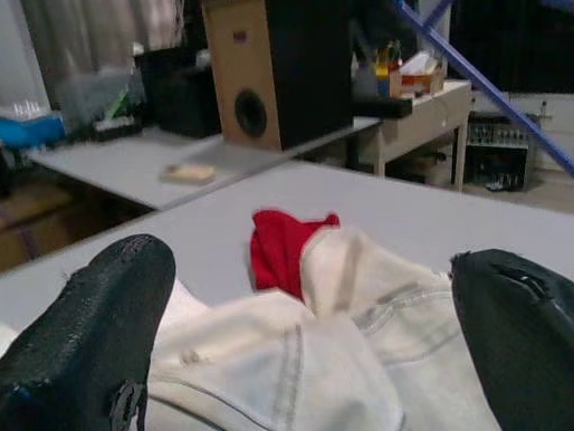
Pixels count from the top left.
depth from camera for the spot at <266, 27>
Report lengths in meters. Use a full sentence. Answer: The z-distance from the camera to the spot at <266, 27> is 0.902m.
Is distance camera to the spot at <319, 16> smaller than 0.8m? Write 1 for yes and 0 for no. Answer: 0
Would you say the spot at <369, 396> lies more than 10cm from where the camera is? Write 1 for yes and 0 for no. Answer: 1
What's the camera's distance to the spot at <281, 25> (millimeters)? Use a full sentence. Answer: Measured from the camera, the spot at <281, 25> is 914mm away.
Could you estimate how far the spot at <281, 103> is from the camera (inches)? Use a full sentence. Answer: The spot at <281, 103> has a depth from the camera of 38.0in.
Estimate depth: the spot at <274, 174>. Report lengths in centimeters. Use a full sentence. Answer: The camera sees the spot at <274, 174> at a depth of 88.6cm.
